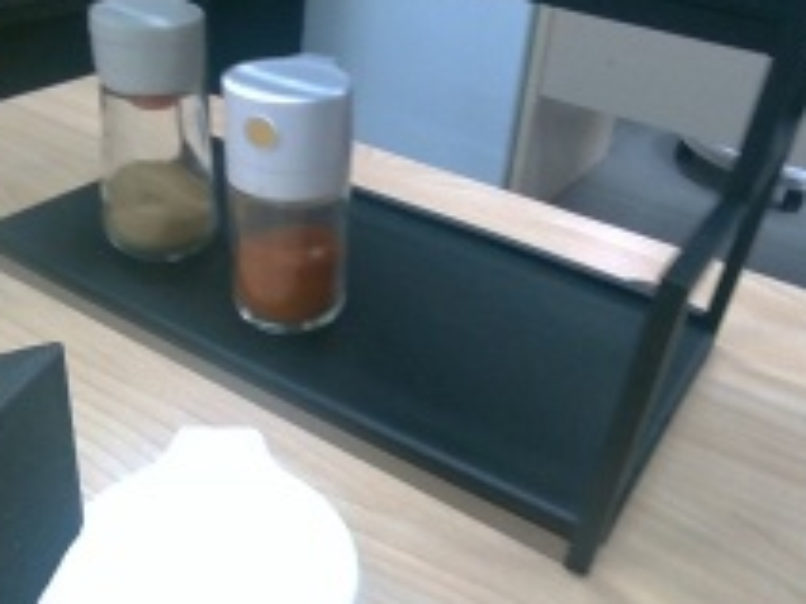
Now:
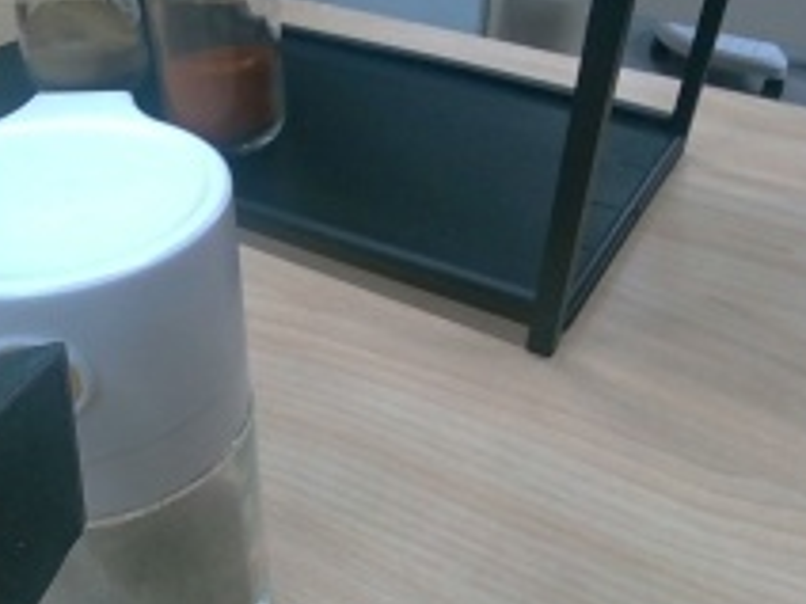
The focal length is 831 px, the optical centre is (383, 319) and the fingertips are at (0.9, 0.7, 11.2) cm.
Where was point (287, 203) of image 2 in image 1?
[351, 398]
